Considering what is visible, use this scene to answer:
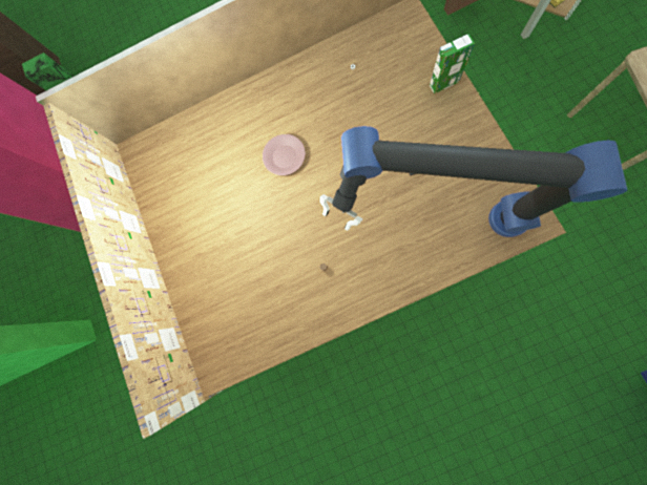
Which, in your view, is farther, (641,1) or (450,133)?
(641,1)

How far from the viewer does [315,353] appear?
1.849 meters

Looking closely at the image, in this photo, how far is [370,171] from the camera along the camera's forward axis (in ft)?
2.736

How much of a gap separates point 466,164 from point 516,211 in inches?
13.77

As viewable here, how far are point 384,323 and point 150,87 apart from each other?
147.4cm

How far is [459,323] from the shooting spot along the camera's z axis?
178.1 centimetres

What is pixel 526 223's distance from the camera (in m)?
0.993

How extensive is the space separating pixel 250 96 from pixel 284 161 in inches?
12.12

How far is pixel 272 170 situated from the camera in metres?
1.253

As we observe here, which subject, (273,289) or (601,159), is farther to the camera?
(273,289)

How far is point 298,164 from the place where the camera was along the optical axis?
4.086 feet

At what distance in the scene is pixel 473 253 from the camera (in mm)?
1135

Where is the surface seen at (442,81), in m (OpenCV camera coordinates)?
(0.406, -0.549, 1.180)

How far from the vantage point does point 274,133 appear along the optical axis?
1296 mm

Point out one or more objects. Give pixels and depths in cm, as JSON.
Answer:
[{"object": "box", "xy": [451, 63], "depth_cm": 109.6}, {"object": "plate", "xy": [284, 154], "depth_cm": 127.3}]

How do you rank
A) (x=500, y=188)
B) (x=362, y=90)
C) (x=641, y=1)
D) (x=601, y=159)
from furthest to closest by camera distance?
(x=641, y=1) → (x=362, y=90) → (x=500, y=188) → (x=601, y=159)

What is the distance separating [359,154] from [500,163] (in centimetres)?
30.1

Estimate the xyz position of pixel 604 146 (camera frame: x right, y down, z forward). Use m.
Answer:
(0.554, -0.189, 0.685)
